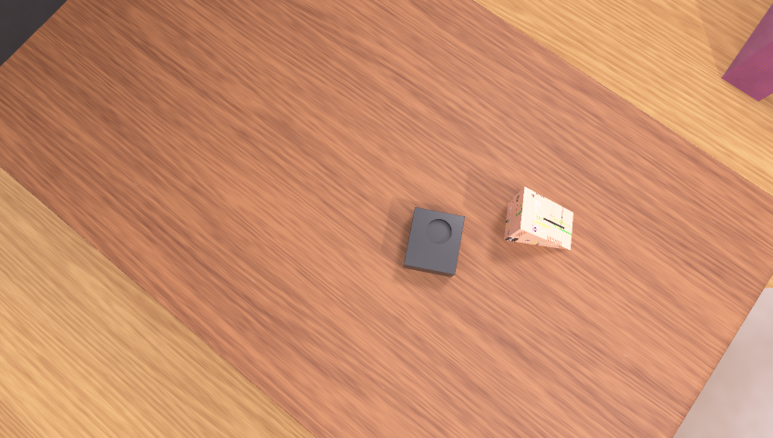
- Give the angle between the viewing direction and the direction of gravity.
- 12 degrees
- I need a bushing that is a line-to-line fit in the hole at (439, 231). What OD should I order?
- 0.032m
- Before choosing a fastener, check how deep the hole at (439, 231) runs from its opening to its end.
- 0.007m
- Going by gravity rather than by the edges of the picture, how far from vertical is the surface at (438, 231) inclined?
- 90 degrees
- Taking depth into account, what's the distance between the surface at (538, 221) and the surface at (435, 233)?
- 0.124m
